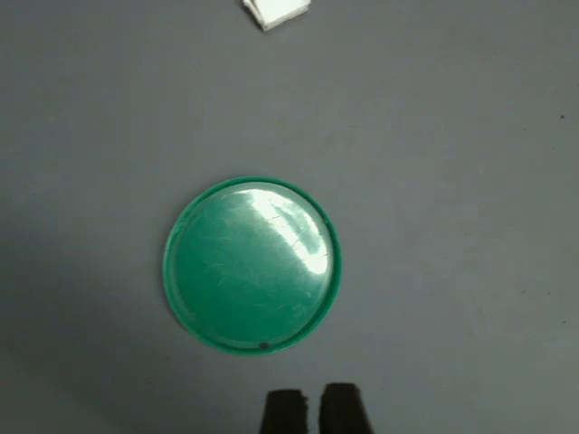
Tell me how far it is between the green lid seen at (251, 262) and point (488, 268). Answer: 12.6 cm
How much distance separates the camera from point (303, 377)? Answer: 28.4 cm
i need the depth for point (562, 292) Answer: 29.8 cm
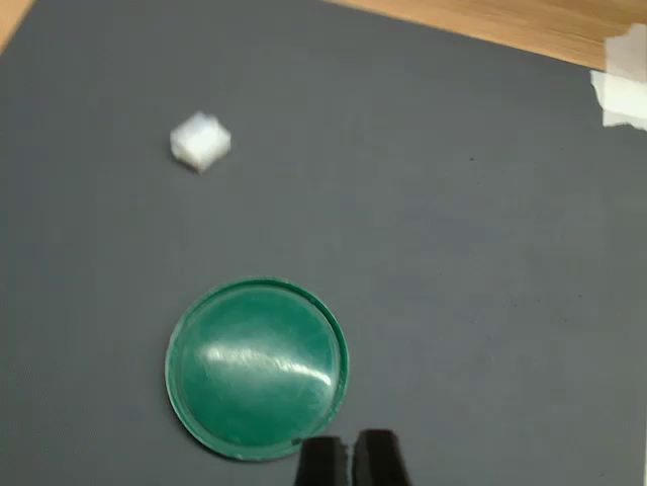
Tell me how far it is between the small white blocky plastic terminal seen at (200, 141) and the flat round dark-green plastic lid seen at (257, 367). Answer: 13.2 cm
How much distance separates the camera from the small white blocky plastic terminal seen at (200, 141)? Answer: 34.7 cm
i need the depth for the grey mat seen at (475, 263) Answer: 34.6 cm
